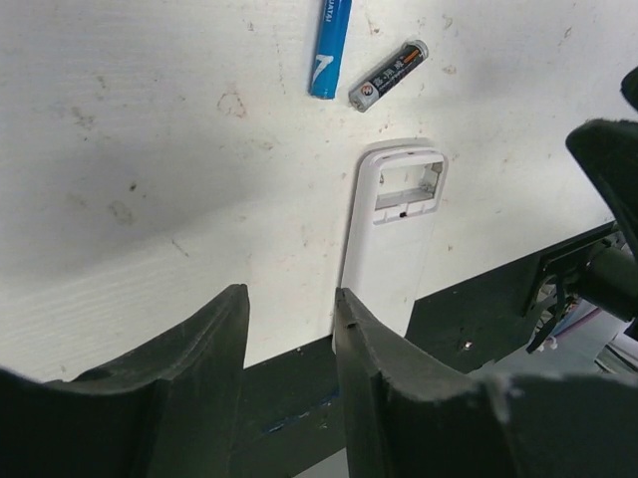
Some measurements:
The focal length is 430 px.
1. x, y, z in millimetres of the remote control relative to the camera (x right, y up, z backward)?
[47, 3, -234]
